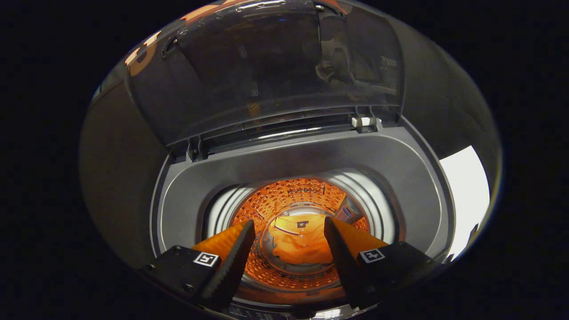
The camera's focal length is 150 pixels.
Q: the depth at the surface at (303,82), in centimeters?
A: 16.3
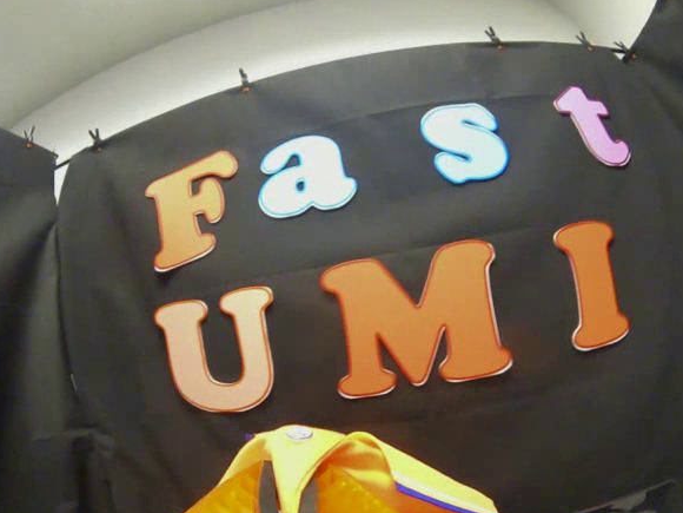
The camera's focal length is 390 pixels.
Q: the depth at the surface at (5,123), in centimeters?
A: 191.7
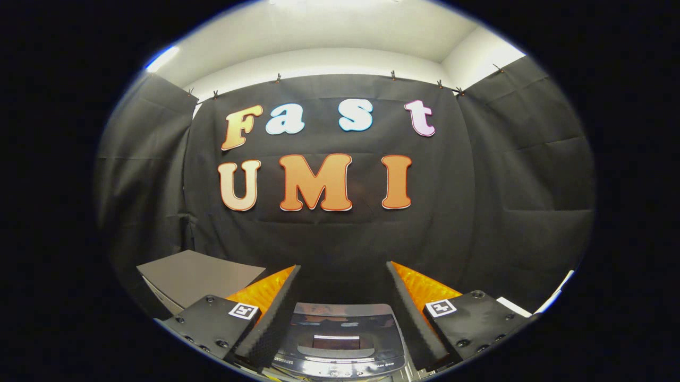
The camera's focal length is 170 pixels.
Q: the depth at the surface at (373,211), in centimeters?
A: 87.9
